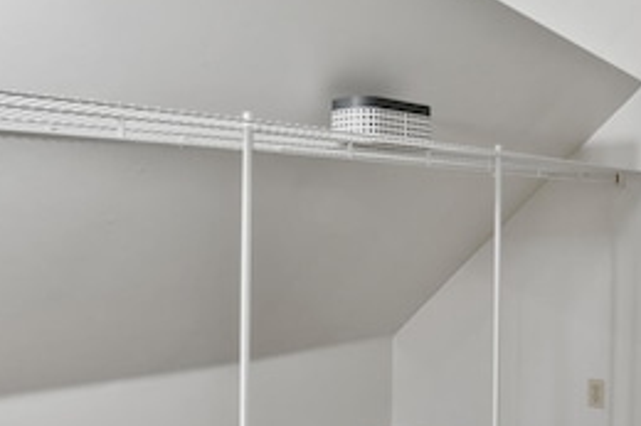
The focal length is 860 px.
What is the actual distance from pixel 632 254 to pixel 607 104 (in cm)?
59

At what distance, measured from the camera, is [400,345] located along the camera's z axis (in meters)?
3.97

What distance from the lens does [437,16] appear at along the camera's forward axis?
91.1 inches

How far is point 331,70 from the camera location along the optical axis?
2285 millimetres

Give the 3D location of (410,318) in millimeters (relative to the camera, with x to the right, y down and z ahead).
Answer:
(423, 493, 3930)

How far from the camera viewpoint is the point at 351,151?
2.22 metres

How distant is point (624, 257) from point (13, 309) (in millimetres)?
2212

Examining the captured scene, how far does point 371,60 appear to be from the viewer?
233cm

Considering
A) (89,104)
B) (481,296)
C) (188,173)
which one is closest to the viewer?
(89,104)

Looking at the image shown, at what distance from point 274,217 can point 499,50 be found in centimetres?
88

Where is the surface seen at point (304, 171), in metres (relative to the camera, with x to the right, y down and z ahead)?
(-0.04, -0.13, 2.65)

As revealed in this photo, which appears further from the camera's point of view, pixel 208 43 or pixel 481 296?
pixel 481 296

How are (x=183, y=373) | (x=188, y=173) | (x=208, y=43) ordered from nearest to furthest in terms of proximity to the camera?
1. (x=208, y=43)
2. (x=188, y=173)
3. (x=183, y=373)

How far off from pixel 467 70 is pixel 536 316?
1.37 meters

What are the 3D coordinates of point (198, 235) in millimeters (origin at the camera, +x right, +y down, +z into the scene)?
(-367, 70, 2645)

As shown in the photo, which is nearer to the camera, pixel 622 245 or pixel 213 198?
pixel 213 198

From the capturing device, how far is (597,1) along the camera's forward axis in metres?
1.15

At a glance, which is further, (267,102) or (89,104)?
(267,102)

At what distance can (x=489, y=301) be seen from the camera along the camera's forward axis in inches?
145

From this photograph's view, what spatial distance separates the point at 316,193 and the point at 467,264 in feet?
4.03

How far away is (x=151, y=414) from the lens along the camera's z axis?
116 inches

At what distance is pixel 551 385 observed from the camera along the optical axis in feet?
11.4

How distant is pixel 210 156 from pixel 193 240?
34cm
